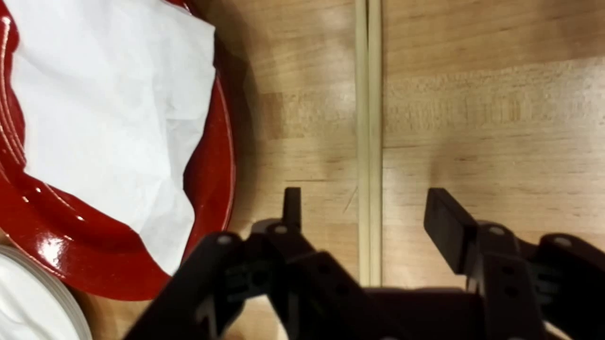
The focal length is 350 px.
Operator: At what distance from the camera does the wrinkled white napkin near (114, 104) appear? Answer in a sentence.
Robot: The camera sees the wrinkled white napkin near (114, 104) at a depth of 21.9 cm.
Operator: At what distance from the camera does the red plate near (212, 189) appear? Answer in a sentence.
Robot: The camera sees the red plate near (212, 189) at a depth of 20.0 cm.
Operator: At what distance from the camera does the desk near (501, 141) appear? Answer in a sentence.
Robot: The camera sees the desk near (501, 141) at a depth of 15.9 cm.
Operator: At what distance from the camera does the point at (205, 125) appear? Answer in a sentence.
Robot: The camera sees the point at (205, 125) at a depth of 18.7 cm.
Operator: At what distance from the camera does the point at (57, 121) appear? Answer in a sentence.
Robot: The camera sees the point at (57, 121) at a depth of 24.2 cm.
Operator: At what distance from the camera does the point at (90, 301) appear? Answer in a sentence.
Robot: The camera sees the point at (90, 301) at a depth of 31.3 cm.
